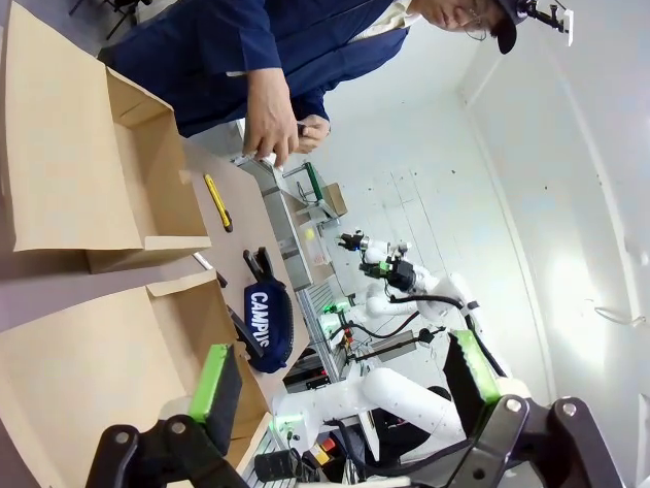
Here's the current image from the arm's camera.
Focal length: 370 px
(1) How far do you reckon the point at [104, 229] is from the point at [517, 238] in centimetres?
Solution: 338 cm
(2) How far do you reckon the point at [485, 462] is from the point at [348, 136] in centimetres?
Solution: 352 cm
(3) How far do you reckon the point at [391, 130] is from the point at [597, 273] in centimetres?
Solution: 219 cm
